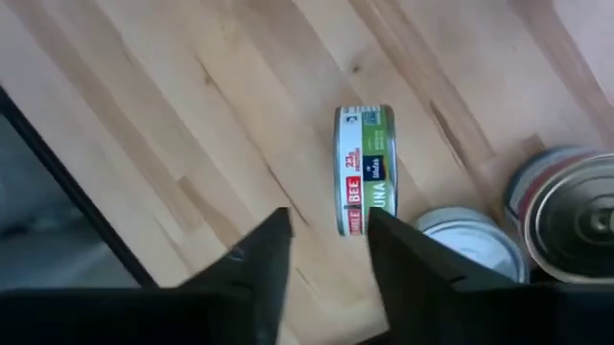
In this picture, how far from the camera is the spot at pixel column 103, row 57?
Around 27.2 centimetres.
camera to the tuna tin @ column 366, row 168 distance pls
Estimated at 17.0 centimetres.
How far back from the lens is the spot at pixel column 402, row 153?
Approximately 24.4 centimetres.
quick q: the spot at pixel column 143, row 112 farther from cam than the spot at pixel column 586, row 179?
yes
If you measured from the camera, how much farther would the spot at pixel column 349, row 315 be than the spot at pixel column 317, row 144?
Depth difference is 3.9 centimetres.
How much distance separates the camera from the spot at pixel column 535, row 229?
It's roughly 20.5 centimetres from the lens.
